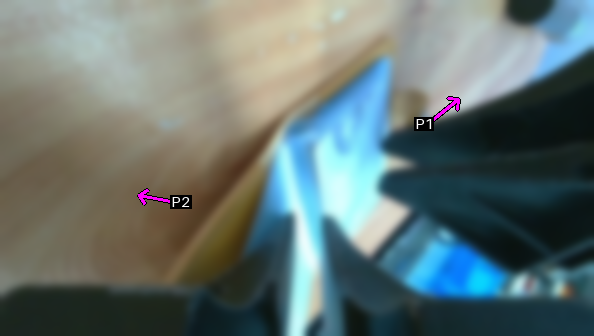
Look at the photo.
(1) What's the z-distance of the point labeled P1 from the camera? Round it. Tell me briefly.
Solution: I'd estimate 31 cm.
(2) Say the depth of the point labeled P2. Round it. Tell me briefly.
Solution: 10 cm from the camera.
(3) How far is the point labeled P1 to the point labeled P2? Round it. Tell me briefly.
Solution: My estimate is 29 cm.
